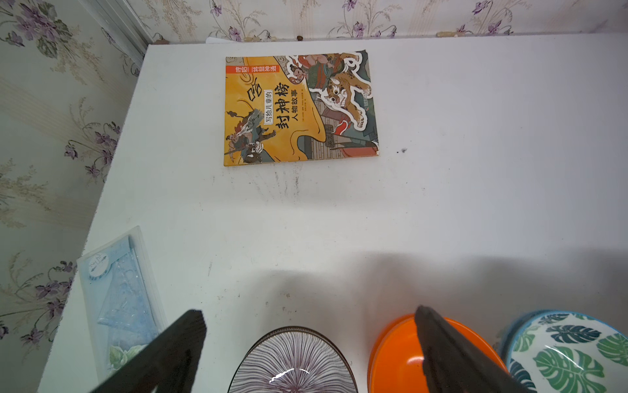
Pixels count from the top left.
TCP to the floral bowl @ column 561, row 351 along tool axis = 6 centimeters
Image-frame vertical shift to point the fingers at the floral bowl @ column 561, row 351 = down
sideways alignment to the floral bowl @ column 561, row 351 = 24 centimeters to the right
